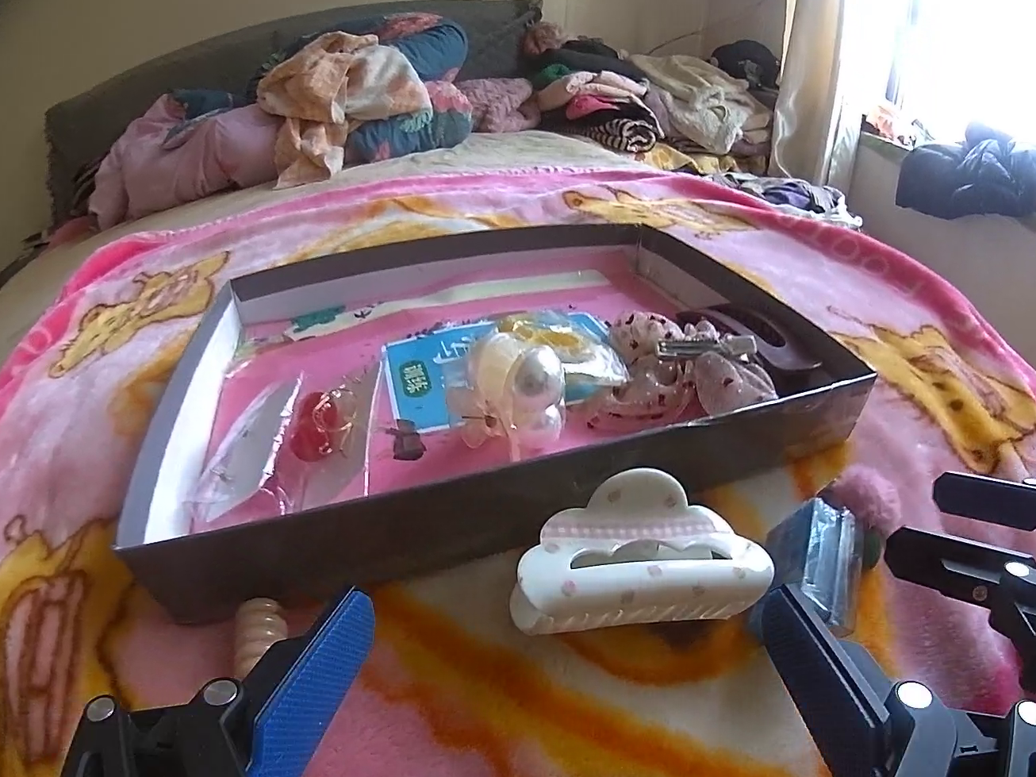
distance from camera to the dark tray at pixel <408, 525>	130 millimetres
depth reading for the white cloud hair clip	125 millimetres
